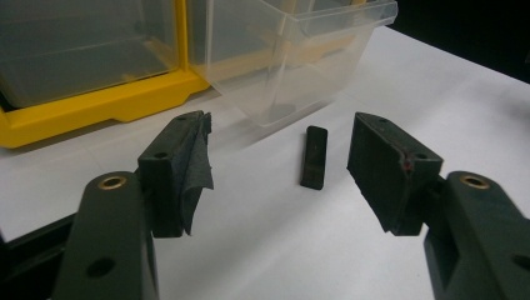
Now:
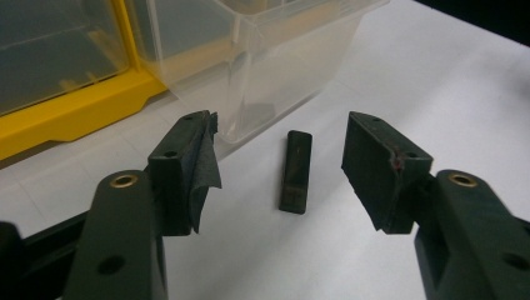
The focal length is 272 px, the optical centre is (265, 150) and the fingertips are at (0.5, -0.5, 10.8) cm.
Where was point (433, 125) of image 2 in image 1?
[432, 133]
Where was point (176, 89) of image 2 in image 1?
[219, 87]
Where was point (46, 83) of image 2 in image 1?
[111, 74]
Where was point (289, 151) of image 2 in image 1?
[308, 142]
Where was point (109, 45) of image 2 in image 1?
[162, 51]
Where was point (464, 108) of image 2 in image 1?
[461, 122]
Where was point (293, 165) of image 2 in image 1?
[312, 151]
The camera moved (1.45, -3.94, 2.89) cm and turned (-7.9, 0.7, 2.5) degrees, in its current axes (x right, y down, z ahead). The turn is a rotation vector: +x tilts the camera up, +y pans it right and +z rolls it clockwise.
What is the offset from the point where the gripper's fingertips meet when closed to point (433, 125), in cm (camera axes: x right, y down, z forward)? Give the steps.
In image 1: (432, 133)
Lens distortion: small
Without the rotation = (432, 133) rotated by (7.9, -0.7, -2.5) degrees = (429, 88)
Parallax in y = 88 - 125 = -37 px
Pixels from centre = 88 - 150 = -62 px
Depth = (focal length × move down - pixels from centre × move ahead) / parallax = (272 × (-3.94) - (-62) × 2.89) / (-37) = (-1071.68 - (-179.18)) / (-37) = -892.5 / (-37) = 24.1 cm
Right of the camera = (x - centre x) × depth / focal length = (433 - 265) × 24.1 / 272 = 14.9 cm
Down from the camera = (y - centre y) × depth / focal length = (125 - 150) × 24.1 / 272 = -2.2 cm
Offset = (right, down, depth) - fingertips = (14.9, -2.2, 24.1) - (0.5, -0.5, 10.8) = (14.4, -1.7, 13.3) cm
Would the fingertips close on that exact spot? no
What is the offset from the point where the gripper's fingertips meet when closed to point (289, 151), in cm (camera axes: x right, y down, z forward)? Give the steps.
In image 1: (308, 142)
Lens distortion: small
Without the rotation = (308, 142) rotated by (7.9, -0.7, -2.5) degrees = (304, 102)
Parallax in y = 102 - 151 = -49 px
Pixels from centre = 102 - 150 = -48 px
Depth = (focal length × move down - pixels from centre × move ahead) / parallax = (272 × (-3.94) - (-48) × 2.89) / (-49) = (-1071.68 - (-138.72)) / (-49) = -932.96 / (-49) = 19.0 cm
Right of the camera = (x - centre x) × depth / focal length = (289 - 265) × 19.0 / 272 = 1.7 cm
Down from the camera = (y - centre y) × depth / focal length = (151 - 150) × 19.0 / 272 = 0.1 cm
Offset = (right, down, depth) - fingertips = (1.7, 0.1, 19.0) - (0.5, -0.5, 10.8) = (1.2, 0.6, 8.2) cm
Would the fingertips close on that exact spot? no
